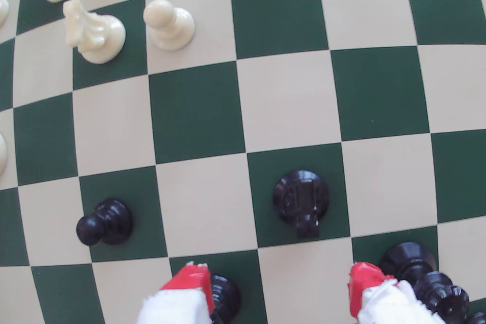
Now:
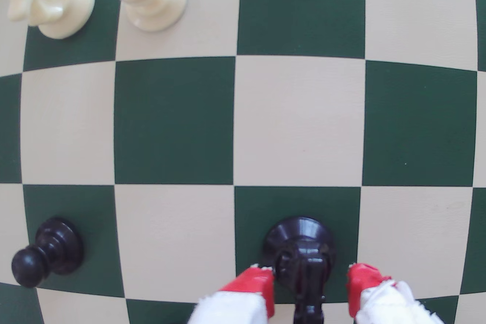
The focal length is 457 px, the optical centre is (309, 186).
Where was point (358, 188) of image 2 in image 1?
[339, 143]
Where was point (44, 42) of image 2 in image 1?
[89, 66]
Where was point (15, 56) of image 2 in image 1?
[65, 79]
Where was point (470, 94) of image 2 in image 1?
[414, 63]
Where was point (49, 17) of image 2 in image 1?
[95, 44]
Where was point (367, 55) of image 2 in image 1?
[330, 46]
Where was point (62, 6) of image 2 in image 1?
[104, 37]
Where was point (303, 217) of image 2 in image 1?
[300, 169]
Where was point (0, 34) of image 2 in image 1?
[48, 65]
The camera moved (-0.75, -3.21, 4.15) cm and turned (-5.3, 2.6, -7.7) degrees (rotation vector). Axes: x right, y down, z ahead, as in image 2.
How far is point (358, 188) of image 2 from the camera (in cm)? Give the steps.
Same point in image 1: (339, 143)
Lens distortion: small
With the camera's turn undone = (339, 143) rotated by (5.3, -2.6, 7.7) degrees = (327, 103)
Shift in y = 103 − 188 = -85 px
Pixels from centre = 103 − 186 = -83 px
Depth = (focal length × move down − pixels from centre × move ahead) / shift = (457 × (-3.21) − (-83) × 4.15) / (-85) = (-1466.97 − (-344.45)) / (-85) = -1122.52 / (-85) = 13.2 cm
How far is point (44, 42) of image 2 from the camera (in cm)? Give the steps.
Same point in image 1: (89, 66)
Lens distortion: too large to triangulate
Depth ≈ 11.4 cm
